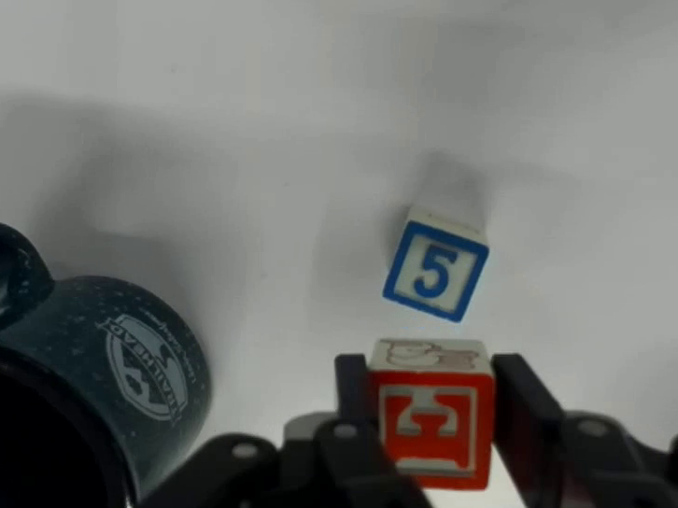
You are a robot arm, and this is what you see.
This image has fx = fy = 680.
<question>Scanning this image left to right, as in English, would you reach the dark glossy mug after or before the centre? Answer in JSON.</question>
<answer>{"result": "before"}</answer>
<question>If a photographer sorted just the square block at (440, 259) and the lettered block at (431, 380) into near and far layers, would the square block at (440, 259) go in the background or the foreground? Answer in JSON.</question>
<answer>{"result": "the background"}</answer>
<question>Suppose a toy car drives from the dark glossy mug straight to the photo's right side. Does it have to cross the middle of the photo? Answer in JSON.</question>
<answer>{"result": "yes"}</answer>
